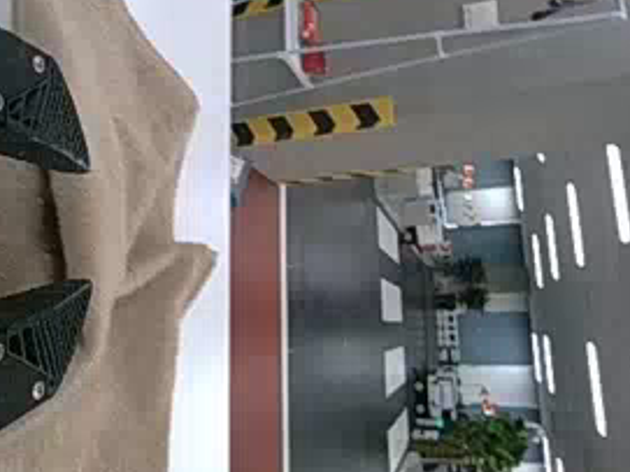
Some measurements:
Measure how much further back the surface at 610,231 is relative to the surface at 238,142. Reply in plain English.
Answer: The surface at 610,231 is farther from the camera than the surface at 238,142 by 13.6 feet.
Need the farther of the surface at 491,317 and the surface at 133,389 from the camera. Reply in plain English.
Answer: Of the surface at 491,317 and the surface at 133,389, the one with the larger depth is the surface at 491,317.
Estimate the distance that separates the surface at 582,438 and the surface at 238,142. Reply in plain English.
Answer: The vector from the surface at 582,438 to the surface at 238,142 has a length of 29.8 feet.
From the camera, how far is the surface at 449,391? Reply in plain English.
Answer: From the lens, the surface at 449,391 is about 29.3 feet away.
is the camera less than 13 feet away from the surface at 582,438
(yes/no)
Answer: No
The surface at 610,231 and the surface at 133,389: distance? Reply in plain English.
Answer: The surface at 133,389 lies at a distance from the surface at 610,231 of about 23.5 feet.
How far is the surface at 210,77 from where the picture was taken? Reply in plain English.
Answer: From the viewpoint of this photo, the surface at 210,77 is 1.6 feet away.
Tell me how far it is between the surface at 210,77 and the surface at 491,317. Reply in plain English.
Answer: The straight-line distance between the surface at 210,77 and the surface at 491,317 is 50.8 feet.
